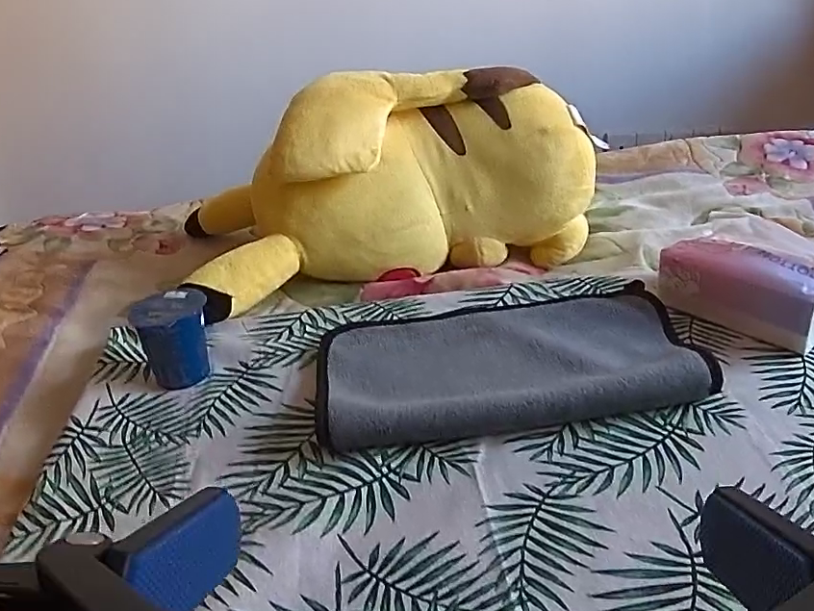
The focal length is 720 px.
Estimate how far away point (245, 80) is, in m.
1.56
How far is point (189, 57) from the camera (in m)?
1.51
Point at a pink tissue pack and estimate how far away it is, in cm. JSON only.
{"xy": [753, 292], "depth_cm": 55.5}
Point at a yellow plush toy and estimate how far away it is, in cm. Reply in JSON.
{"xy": [431, 182], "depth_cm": 72.6}
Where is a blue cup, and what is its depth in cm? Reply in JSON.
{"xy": [171, 341], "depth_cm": 51.4}
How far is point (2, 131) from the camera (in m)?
1.49
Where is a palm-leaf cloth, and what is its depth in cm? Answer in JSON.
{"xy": [431, 547], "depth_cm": 38.1}
